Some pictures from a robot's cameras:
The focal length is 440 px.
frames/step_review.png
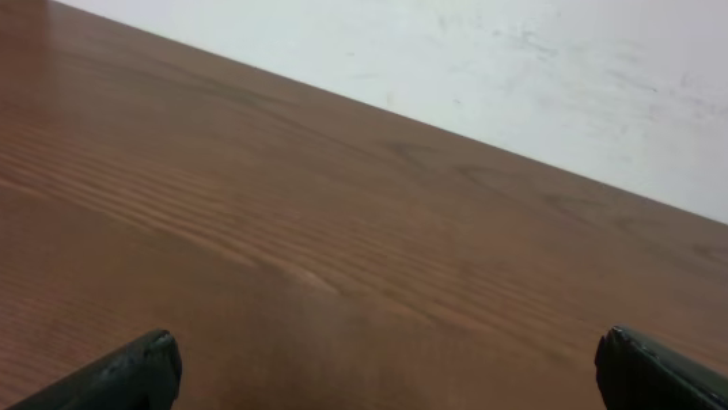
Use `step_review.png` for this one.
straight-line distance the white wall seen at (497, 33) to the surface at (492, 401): 16.6 inches
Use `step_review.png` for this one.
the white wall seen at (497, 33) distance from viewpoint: 20.6 inches
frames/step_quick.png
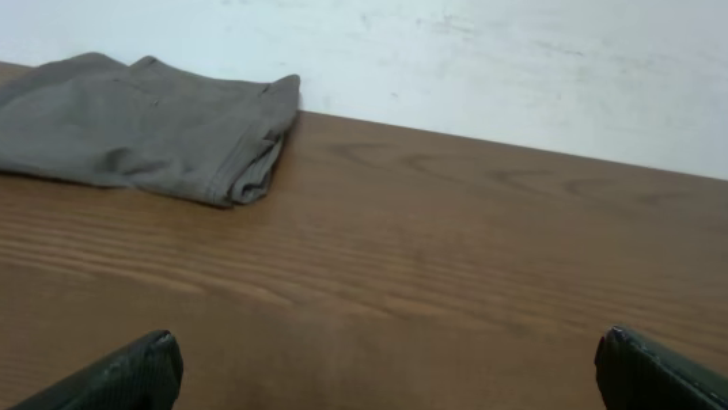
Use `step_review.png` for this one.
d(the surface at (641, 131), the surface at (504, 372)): 16.5 inches
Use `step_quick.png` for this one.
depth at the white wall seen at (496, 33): 21.0 inches
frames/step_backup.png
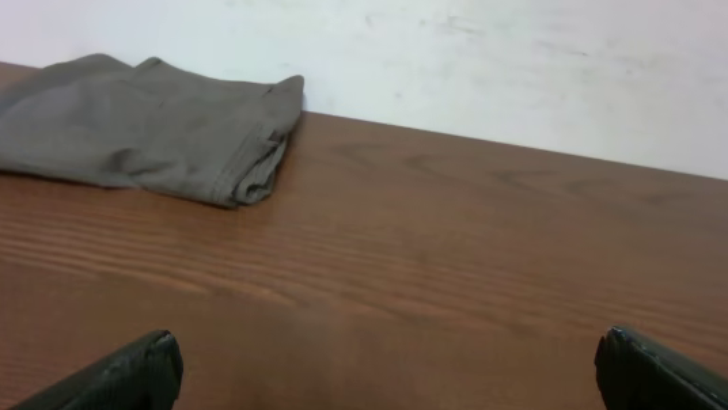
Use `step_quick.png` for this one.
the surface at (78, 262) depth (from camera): 12.9 inches
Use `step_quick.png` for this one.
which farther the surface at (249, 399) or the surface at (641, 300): the surface at (641, 300)
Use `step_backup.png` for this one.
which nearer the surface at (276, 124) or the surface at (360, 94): the surface at (276, 124)
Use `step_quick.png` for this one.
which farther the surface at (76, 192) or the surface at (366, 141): the surface at (366, 141)
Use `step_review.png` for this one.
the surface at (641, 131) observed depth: 21.5 inches
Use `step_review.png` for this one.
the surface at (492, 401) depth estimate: 11.0 inches
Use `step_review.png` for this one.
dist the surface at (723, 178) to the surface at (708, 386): 25.8 inches
